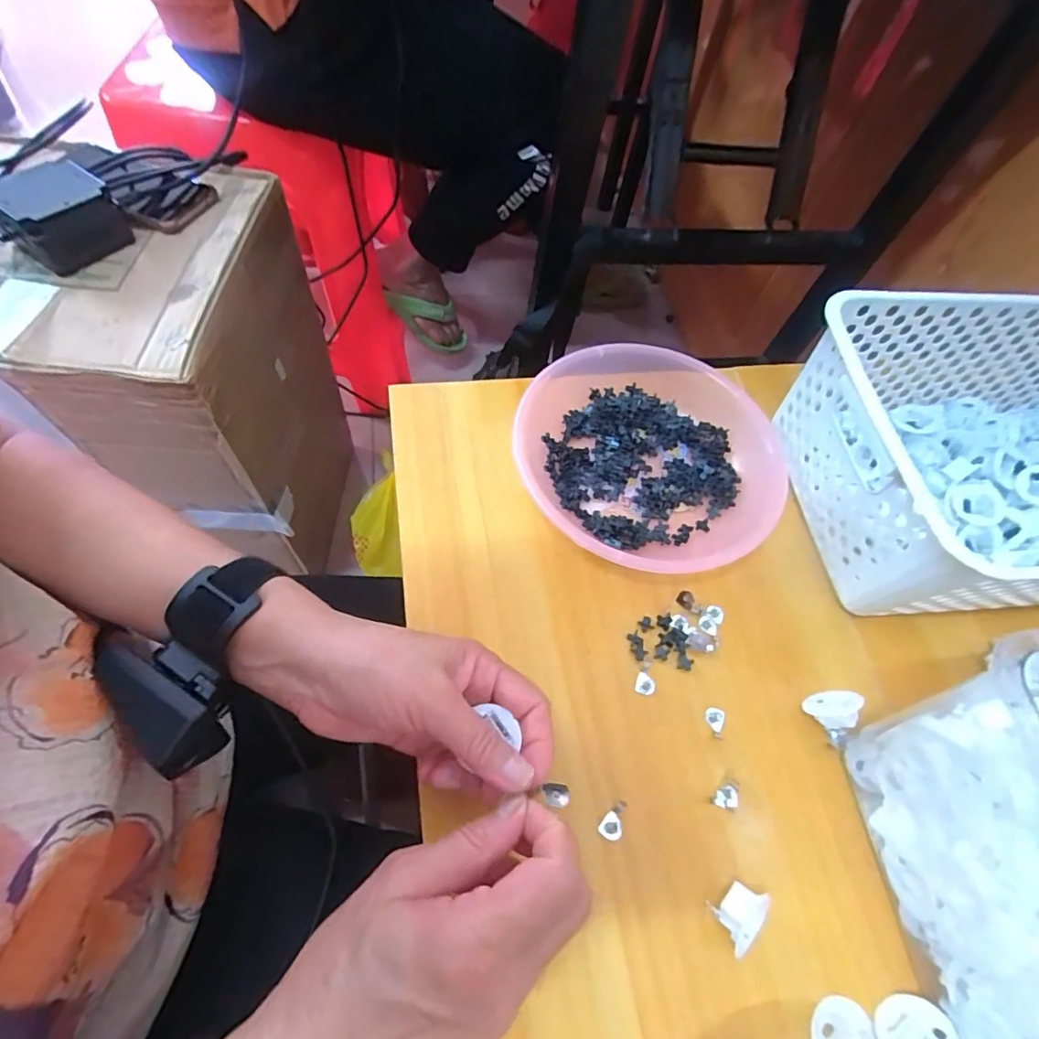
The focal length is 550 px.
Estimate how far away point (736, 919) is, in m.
0.272
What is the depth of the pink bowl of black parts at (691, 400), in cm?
39.9
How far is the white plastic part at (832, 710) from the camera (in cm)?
33.5
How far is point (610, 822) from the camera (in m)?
0.297
